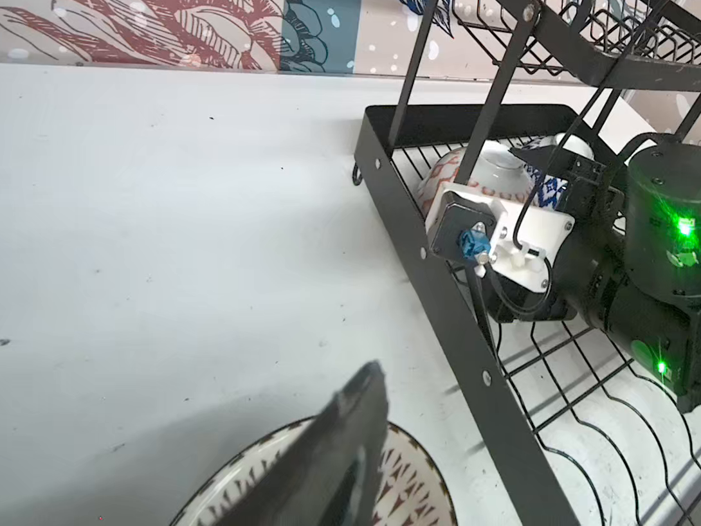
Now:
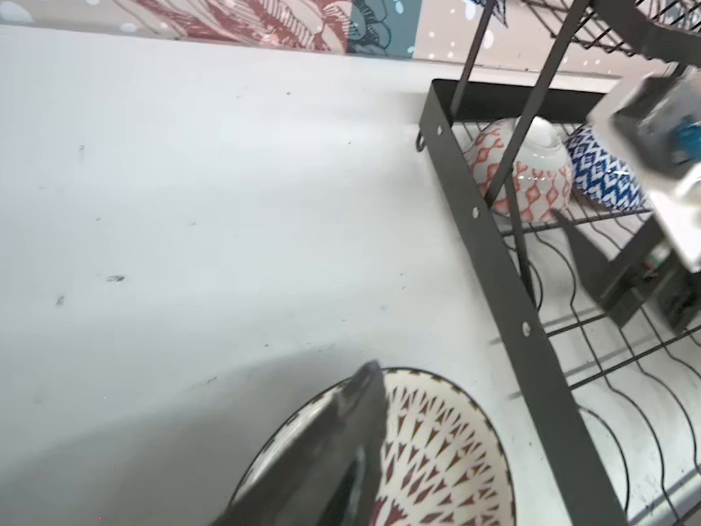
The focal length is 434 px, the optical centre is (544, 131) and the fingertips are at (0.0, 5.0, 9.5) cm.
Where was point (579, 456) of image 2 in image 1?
[545, 503]
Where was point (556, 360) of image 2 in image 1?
[518, 400]
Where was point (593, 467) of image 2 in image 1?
[562, 512]
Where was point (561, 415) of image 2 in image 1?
[526, 461]
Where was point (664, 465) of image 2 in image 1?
[637, 493]
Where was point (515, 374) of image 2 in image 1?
[476, 422]
